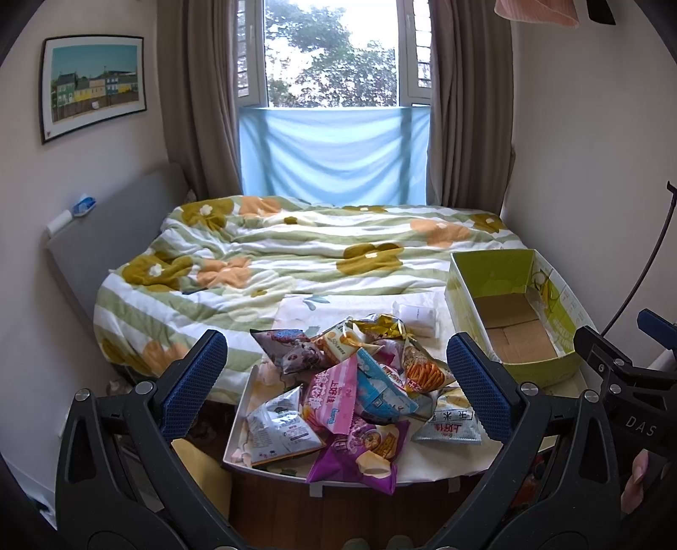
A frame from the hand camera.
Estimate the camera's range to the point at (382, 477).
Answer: 9.9 in.
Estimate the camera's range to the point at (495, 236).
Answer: 47.1 in.
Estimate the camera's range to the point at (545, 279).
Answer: 16.9 in.
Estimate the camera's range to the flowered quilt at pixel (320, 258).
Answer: 45.0 in.
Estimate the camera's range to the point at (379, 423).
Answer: 13.5 in.
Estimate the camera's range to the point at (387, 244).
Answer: 46.4 in.
